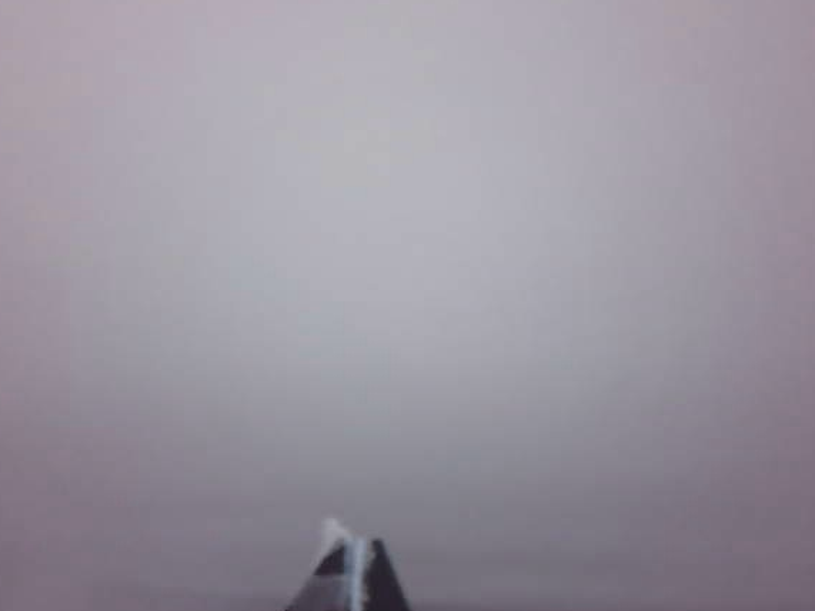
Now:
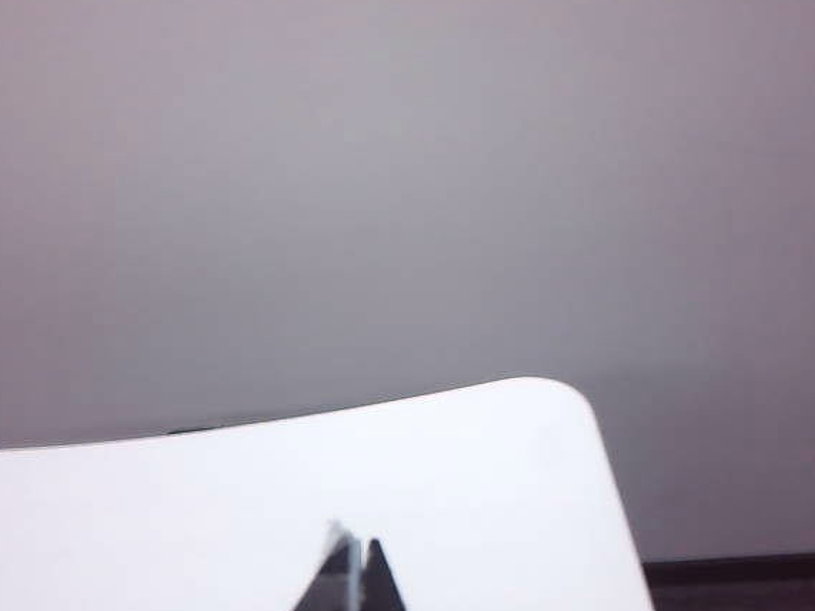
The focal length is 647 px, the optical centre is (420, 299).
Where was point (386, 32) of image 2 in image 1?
[524, 277]
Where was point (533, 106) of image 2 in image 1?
[659, 346]
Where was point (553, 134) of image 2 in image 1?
[678, 372]
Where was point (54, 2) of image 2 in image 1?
[252, 238]
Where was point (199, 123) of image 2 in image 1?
[354, 338]
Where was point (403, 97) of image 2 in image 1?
[536, 330]
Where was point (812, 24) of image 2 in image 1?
out of view
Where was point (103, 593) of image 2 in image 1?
out of view
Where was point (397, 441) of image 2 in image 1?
out of view
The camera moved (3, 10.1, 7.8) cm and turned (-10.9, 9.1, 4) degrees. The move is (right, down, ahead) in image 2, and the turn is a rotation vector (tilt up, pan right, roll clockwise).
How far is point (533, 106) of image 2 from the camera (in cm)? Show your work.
In image 1: (659, 346)
Lens distortion: small
Corrected for the turn = (659, 346) rotated by (10.9, -9.1, -4) degrees = (547, 210)
Parallax in y = 210 - 106 = 104 px
Pixels from centre = 210 - 299 = -89 px
Depth = (focal length * move down - pixels from centre * move ahead) / parallax = (647 * 10.1 - (-89) * 7.8) / 104 = (6534.7 - (-694.2)) / 104 = 7228.9 / 104 = 69.5 cm
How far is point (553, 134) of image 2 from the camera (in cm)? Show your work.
In image 1: (678, 372)
Lens distortion: small
Corrected for the turn = (678, 372) rotated by (10.9, -9.1, -4) degrees = (565, 234)
Parallax in y = 234 - 134 = 100 px
Pixels from centre = 234 - 299 = -65 px
Depth = (focal length * move down - pixels from centre * move ahead) / parallax = (647 * 10.1 - (-65) * 7.8) / 100 = (6534.7 - (-507)) / 100 = 7041.7 / 100 = 70.4 cm
